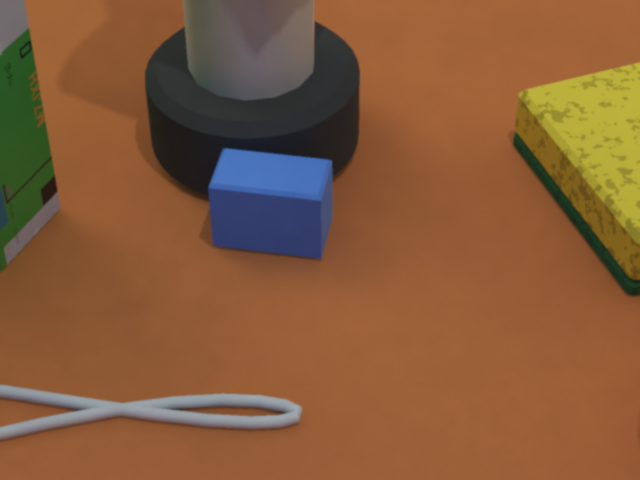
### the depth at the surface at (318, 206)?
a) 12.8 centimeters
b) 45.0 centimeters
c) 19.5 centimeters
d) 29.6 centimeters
b

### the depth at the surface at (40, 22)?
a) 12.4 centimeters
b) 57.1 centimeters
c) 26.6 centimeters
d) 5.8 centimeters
b

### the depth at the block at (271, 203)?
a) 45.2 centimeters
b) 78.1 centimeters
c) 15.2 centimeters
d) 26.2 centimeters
a

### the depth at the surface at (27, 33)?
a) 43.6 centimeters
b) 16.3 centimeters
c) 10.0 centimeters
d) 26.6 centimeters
a

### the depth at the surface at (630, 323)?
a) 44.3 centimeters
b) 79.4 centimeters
a

